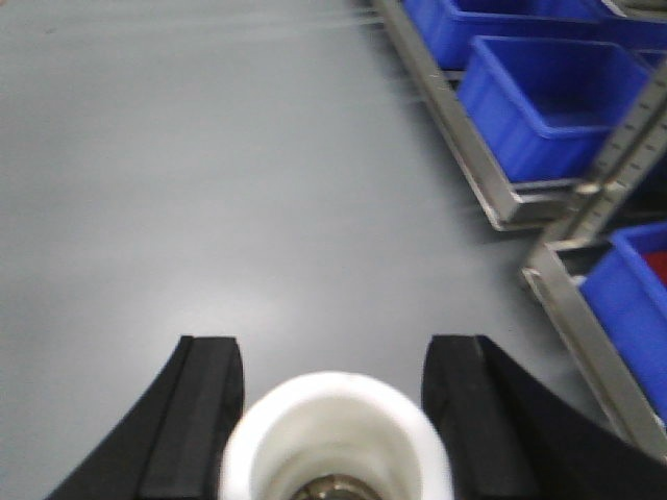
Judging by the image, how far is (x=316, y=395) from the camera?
0.116m

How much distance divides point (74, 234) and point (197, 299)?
39.0cm

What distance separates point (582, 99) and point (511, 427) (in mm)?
1707

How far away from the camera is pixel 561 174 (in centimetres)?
128.4

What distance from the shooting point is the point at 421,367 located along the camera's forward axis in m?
1.229

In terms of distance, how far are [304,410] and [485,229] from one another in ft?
4.805

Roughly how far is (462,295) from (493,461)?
1.324 metres

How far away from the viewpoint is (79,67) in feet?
5.940

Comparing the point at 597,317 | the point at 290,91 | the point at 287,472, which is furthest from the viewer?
the point at 290,91

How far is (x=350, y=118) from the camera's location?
5.857ft

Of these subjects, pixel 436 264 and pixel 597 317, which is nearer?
pixel 597 317

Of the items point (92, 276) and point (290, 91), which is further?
point (290, 91)

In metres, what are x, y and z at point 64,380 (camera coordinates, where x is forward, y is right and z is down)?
(1.137, -0.587, 0.324)

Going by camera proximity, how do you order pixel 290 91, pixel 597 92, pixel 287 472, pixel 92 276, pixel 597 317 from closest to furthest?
pixel 287 472 → pixel 597 317 → pixel 92 276 → pixel 597 92 → pixel 290 91

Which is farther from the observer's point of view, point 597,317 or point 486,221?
point 486,221

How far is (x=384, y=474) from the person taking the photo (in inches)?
5.00

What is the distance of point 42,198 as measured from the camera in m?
1.437

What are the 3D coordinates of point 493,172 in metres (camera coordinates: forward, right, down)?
(1.265, 0.393, -0.148)

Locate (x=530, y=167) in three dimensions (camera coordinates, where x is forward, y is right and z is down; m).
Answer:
(1.236, 0.473, -0.157)

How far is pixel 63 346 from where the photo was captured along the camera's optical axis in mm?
1184

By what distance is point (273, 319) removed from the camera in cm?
127.8

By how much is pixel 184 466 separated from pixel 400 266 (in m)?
1.343

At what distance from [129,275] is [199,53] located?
1.003 meters
